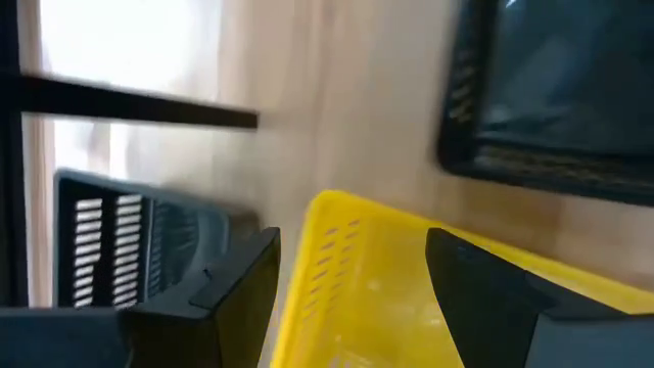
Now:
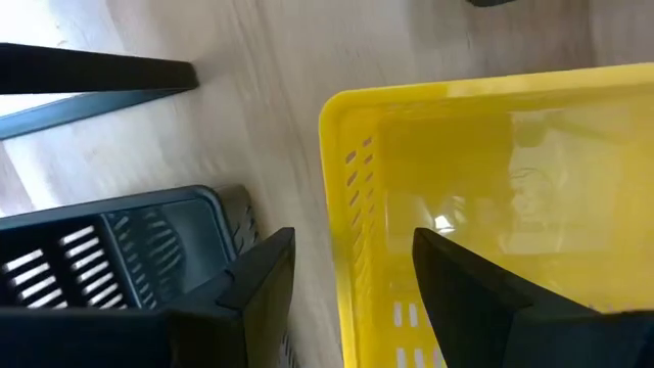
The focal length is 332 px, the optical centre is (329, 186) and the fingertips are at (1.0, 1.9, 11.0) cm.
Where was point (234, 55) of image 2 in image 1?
[288, 119]
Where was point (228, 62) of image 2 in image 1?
[282, 121]
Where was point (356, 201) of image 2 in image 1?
[325, 263]
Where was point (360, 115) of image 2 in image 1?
[346, 208]
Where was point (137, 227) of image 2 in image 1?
[170, 217]
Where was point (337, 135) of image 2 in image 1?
[321, 215]
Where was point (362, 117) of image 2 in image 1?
[350, 208]
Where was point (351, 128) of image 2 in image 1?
[335, 215]
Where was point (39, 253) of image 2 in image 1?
[99, 202]
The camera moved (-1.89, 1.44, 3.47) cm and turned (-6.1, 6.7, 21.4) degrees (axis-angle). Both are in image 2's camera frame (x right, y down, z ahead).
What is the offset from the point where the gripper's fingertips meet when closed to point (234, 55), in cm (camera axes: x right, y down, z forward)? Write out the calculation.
In image 1: (288, 119)
Lens distortion: small
Without the rotation = (288, 119) rotated by (6.1, -6.7, -21.4) degrees = (217, 108)
Disparity in y = 108 - 55 = 53 px
Pixels from centre = 108 - 186 = -78 px
Depth = (focal length × move down - pixels from centre × move ahead) / disparity = (332 × 1.44 - (-78) × 3.47) / 53 = (478.08 - (-270.66)) / 53 = 748.74 / 53 = 14.1 cm
Right of the camera = (x - centre x) × depth / focal length = (234 - 329) × 14.1 / 332 = -4.0 cm
Down from the camera = (y - centre y) × depth / focal length = (55 - 186) × 14.1 / 332 = -5.6 cm
From the fingertips = (right, down, depth) - fingertips = (-4.0, -5.6, 14.1) - (1.0, 1.9, 11.0) = (-5.0, -7.5, 3.1) cm
Is that point where the fingertips would close? no
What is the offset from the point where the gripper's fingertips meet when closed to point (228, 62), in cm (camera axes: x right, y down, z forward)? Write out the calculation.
In image 1: (282, 121)
Lens distortion: small
Without the rotation = (282, 121) rotated by (6.1, -6.7, -21.4) degrees = (212, 112)
Disparity in y = 112 - 62 = 50 px
Pixels from centre = 112 - 186 = -74 px
Depth = (focal length × move down - pixels from centre × move ahead) / disparity = (332 × 1.44 - (-74) × 3.47) / 50 = (478.08 - (-256.78)) / 50 = 734.86 / 50 = 14.7 cm
Right of the camera = (x - centre x) × depth / focal length = (228 - 329) × 14.7 / 332 = -4.5 cm
Down from the camera = (y - centre y) × depth / focal length = (62 - 186) × 14.7 / 332 = -5.5 cm
From the fingertips = (right, down, depth) - fingertips = (-4.5, -5.5, 14.7) - (1.0, 1.9, 11.0) = (-5.5, -7.4, 3.7) cm
Is that point where the fingertips would close? no
